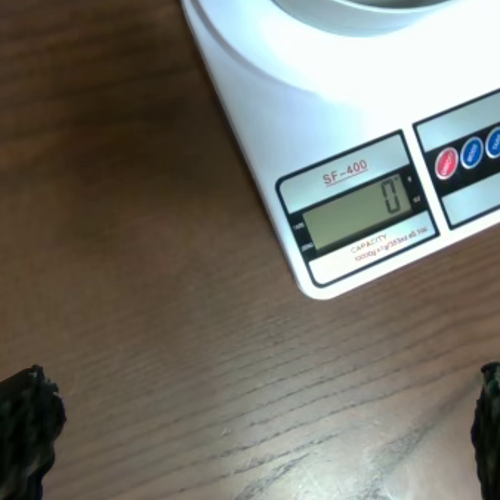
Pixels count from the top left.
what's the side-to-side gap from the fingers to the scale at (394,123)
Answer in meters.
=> Maybe 0.059 m right.
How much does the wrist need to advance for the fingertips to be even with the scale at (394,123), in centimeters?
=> Approximately 15.9 cm.
